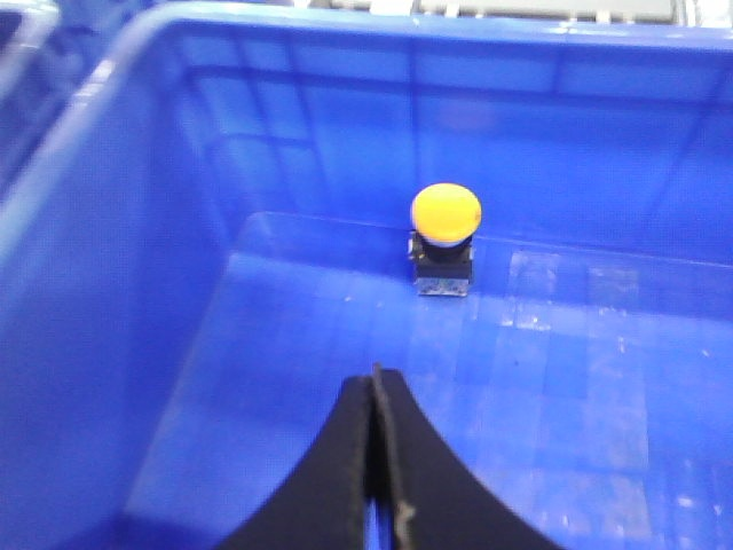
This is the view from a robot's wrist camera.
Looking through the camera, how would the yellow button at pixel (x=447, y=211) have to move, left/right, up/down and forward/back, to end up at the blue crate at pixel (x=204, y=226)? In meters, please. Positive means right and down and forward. [-0.144, +0.005, +0.051]
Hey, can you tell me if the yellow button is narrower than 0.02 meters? no
